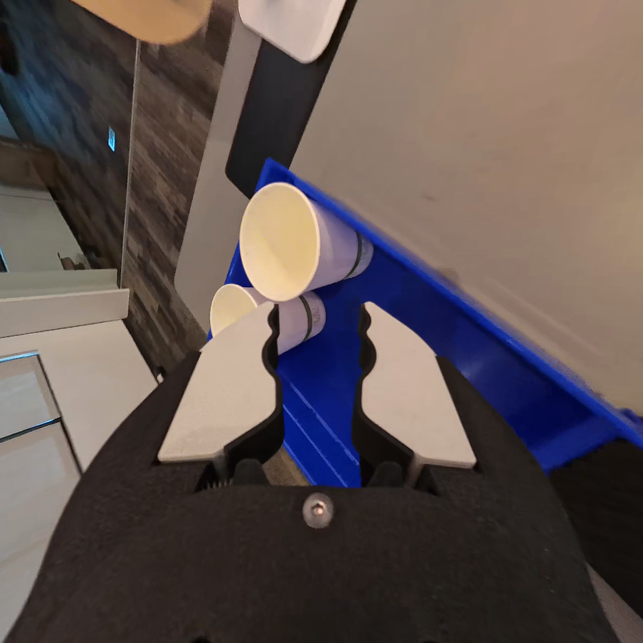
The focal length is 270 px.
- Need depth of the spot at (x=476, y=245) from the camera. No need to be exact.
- 9 inches
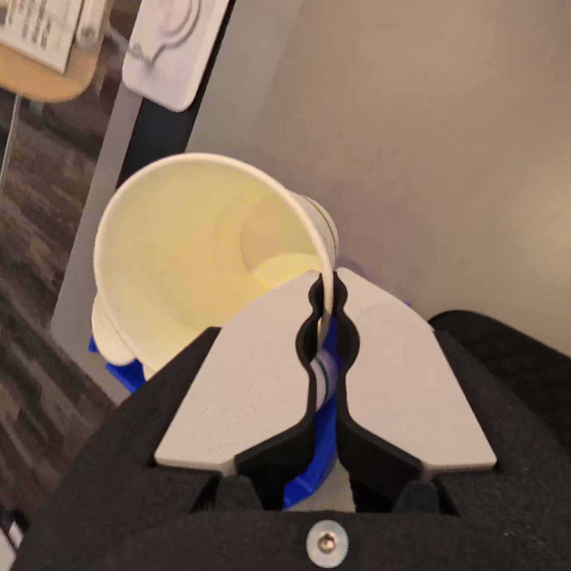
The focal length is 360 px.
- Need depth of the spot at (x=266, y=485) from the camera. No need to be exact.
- 3 inches
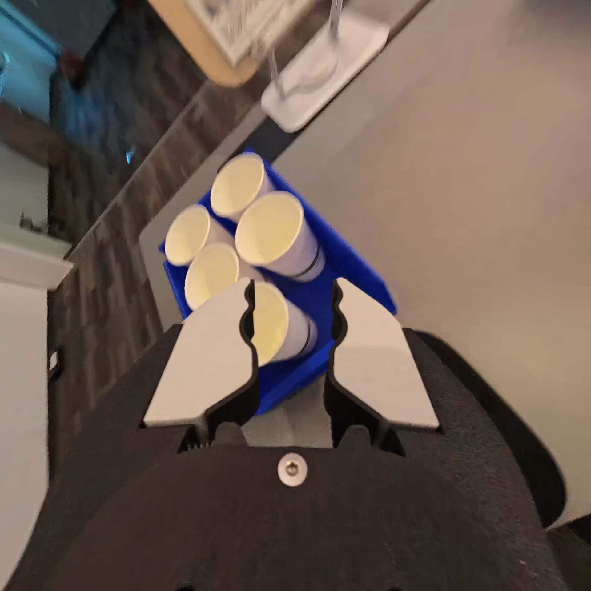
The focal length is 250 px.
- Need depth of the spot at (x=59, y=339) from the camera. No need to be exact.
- 93 inches
